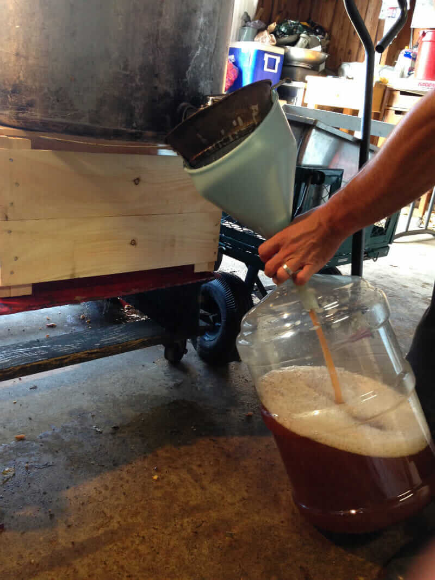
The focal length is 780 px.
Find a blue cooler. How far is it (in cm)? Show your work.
Location: (255, 62)
Edges: (235, 65), (284, 58)
Size in the image = √((284 − 235)² + (65 − 58)²) = 49 px
Physical size ≈ 28.8 cm
Depth = focal length × physical size / size in the image = 780 × 28.8 / 49 = 458.4 cm
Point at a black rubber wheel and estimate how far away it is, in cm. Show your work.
Location: (222, 318)
Edges: (214, 364), (230, 274)
Size in the image = √((230 − 214)² + (364 − 274)²) = 91 px
Physical size ≈ 27.4 cm
Depth = focal length × physical size / size in the image = 780 × 27.4 / 91 = 234.9 cm
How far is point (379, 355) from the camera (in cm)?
173.1
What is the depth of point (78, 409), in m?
2.098
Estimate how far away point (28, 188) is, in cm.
161.7
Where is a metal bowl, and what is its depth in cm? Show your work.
Location: (303, 56)
Edges: (284, 54), (327, 58)
Size in the image = √((327 − 284)² + (58 − 54)²) = 43 px
Physical size ≈ 26.3 cm
Depth = focal length × physical size / size in the image = 780 × 26.3 / 43 = 477.1 cm
